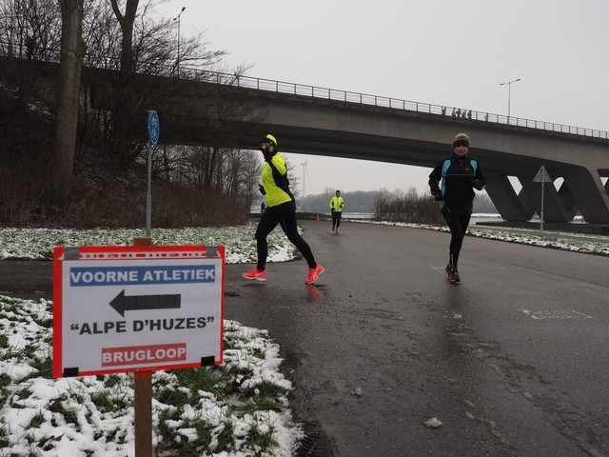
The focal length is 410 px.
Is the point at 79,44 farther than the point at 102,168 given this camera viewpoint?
No

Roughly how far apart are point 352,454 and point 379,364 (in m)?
1.18

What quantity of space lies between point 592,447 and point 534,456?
33 centimetres

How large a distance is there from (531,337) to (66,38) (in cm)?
1619

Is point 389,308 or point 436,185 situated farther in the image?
point 436,185

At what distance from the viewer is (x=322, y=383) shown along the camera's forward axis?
2764 millimetres

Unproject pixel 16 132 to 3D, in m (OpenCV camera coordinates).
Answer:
(-11.80, -3.92, 17.00)

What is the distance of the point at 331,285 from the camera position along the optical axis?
6.21 m

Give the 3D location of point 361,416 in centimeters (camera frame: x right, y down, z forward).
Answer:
(32, 106, 233)

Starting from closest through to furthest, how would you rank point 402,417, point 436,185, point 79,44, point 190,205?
1. point 402,417
2. point 436,185
3. point 79,44
4. point 190,205

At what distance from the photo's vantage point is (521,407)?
2.42 metres

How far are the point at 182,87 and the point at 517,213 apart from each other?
46.5 metres

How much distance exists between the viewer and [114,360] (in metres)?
1.68

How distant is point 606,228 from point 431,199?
13934 millimetres

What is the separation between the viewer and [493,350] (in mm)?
3381

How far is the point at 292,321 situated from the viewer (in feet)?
14.0

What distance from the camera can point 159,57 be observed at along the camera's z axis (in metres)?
18.5

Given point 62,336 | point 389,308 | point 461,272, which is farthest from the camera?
point 461,272

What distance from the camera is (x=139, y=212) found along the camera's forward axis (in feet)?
51.6

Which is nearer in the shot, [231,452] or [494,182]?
[231,452]

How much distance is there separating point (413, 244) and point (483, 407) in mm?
11488

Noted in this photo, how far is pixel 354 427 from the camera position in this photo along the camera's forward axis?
2.21 metres

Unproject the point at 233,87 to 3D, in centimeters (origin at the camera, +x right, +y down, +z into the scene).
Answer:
(-423, -842, 2472)
